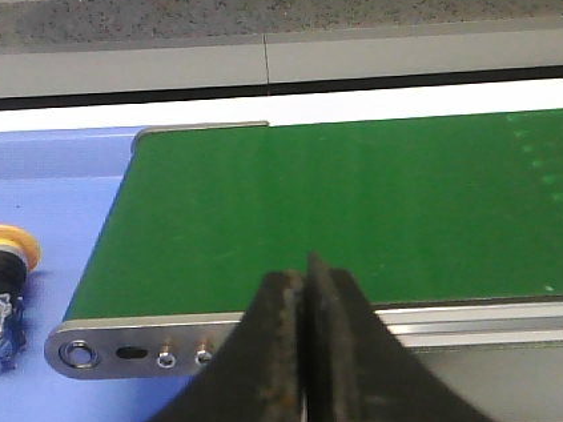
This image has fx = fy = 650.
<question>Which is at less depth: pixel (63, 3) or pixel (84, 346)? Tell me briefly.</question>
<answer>Going with pixel (84, 346).</answer>
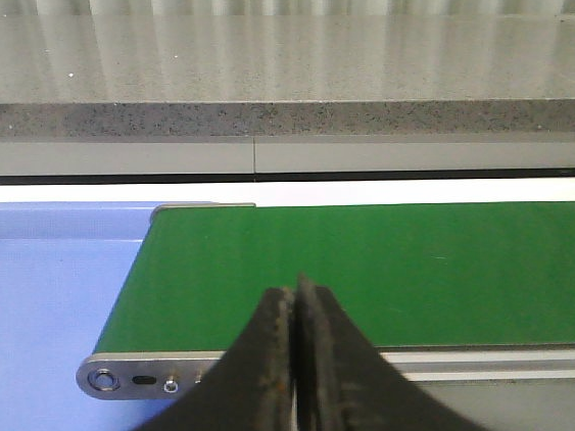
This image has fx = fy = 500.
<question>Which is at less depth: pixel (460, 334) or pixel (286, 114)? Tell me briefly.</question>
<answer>Going with pixel (460, 334).</answer>
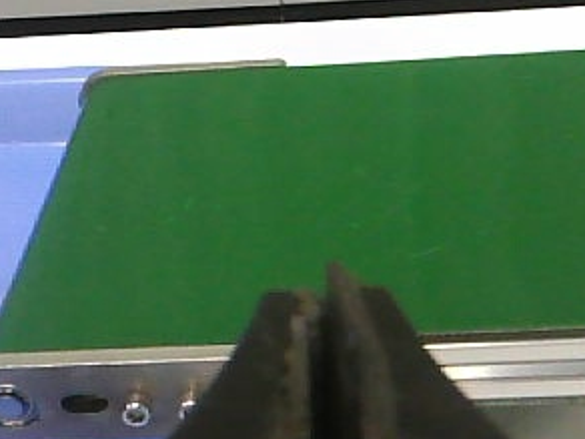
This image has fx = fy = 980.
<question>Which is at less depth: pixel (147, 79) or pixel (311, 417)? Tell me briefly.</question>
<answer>Going with pixel (311, 417).</answer>
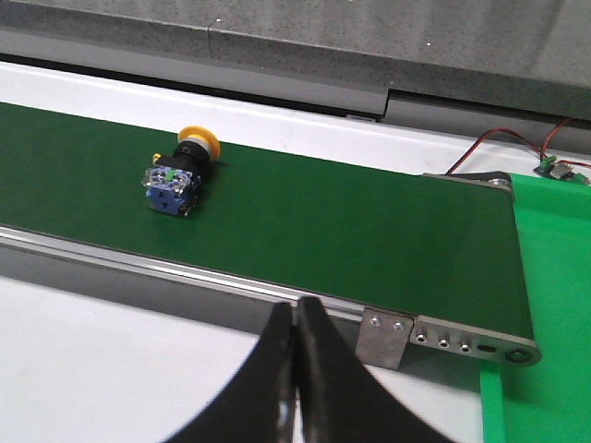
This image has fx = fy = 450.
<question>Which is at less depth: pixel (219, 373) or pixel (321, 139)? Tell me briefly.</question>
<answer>Going with pixel (219, 373).</answer>
